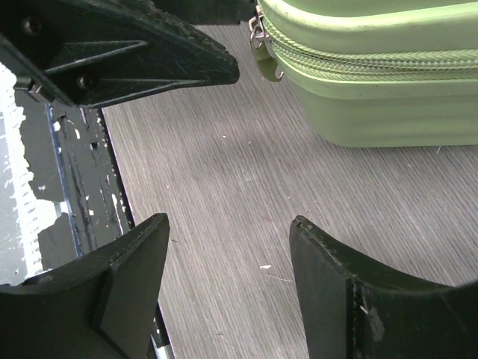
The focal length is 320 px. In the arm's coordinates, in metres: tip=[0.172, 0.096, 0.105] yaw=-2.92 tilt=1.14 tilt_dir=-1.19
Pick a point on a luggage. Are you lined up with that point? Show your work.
Luggage: at (415, 72)
Going straight down, the gripper lands at: (271, 238)
Offset right in the picture ≈ 0.077 m
Offset up in the picture ≈ 0.043 m
Picture right, in the arm's axes = (cos(yaw), sin(yaw)) = (cos(-2.92), sin(-2.92)) = (-0.976, -0.220)
Picture up, in the arm's axes = (-sin(yaw), cos(yaw)) = (0.220, -0.976)
Move = offset right * picture right + offset up * picture up = 0.077 * (-0.976, -0.220) + 0.043 * (0.220, -0.976) = (-0.066, -0.059) m
Target = tip + move = (0.172, 0.096) + (-0.066, -0.059) = (0.106, 0.037) m
Length of the move = sqrt((-0.066)^2 + (-0.059)^2) = 0.089 m
Lined up (within 0.02 m)? 0.089 >= 0.02, so no
